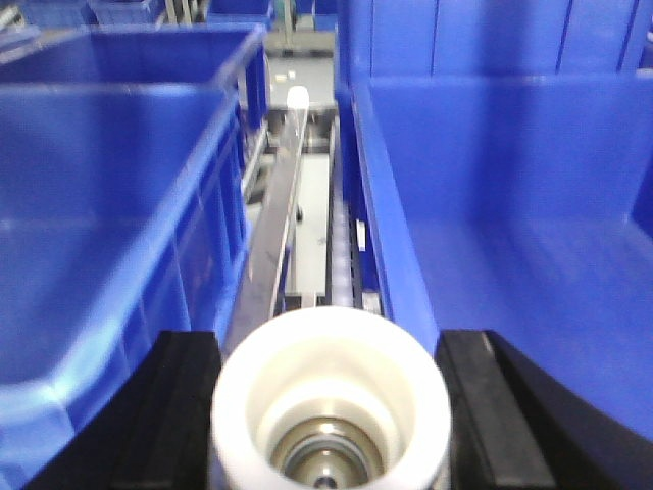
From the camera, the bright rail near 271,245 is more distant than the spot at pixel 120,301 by 0.316m.
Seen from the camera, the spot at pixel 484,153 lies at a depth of 0.555m.
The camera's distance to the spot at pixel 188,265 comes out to 0.349m.
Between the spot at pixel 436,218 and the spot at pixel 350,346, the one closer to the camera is the spot at pixel 350,346.
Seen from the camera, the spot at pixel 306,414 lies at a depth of 0.105m.
